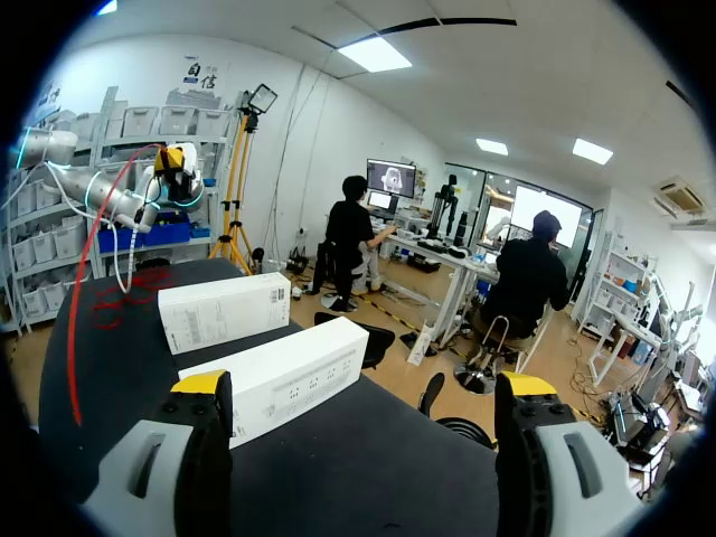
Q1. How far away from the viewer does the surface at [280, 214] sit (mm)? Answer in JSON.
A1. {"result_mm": 2683}

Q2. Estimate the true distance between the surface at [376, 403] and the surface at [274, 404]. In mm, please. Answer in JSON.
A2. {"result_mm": 178}

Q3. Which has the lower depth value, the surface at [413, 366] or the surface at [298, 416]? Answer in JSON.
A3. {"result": "surface at [298, 416]"}

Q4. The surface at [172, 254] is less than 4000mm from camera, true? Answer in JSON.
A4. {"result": true}

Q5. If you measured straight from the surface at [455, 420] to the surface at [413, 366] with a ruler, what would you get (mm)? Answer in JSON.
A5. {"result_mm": 871}

